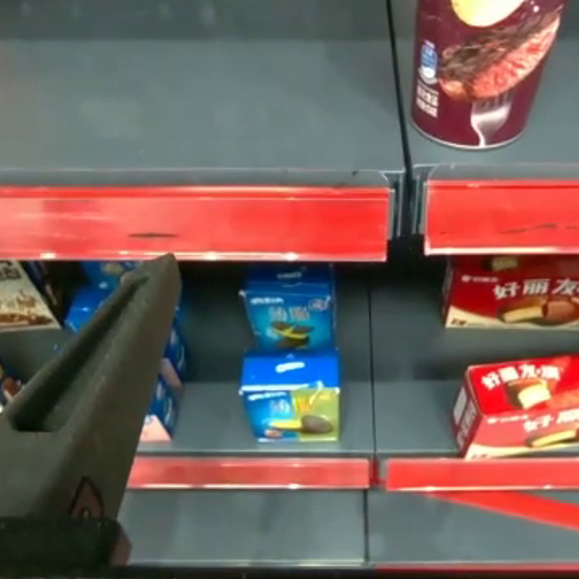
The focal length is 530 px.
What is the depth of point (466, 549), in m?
0.824
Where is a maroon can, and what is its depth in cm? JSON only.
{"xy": [486, 65], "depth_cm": 25.1}
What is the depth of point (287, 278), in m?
0.570
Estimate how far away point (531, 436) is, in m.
0.547
